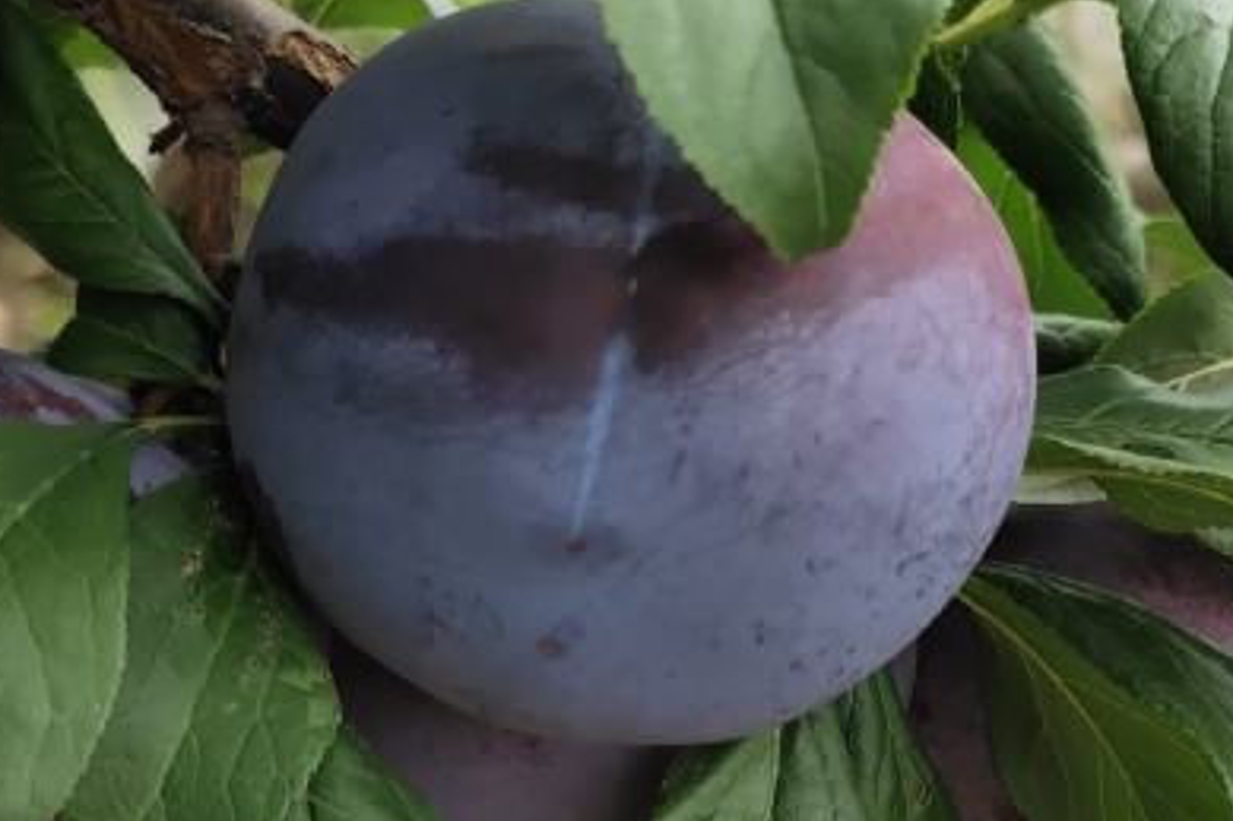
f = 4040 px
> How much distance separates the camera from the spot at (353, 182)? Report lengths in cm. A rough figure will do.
approximately 36 centimeters
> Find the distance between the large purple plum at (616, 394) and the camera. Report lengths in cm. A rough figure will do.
approximately 35 centimeters
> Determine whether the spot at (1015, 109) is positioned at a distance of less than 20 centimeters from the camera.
no
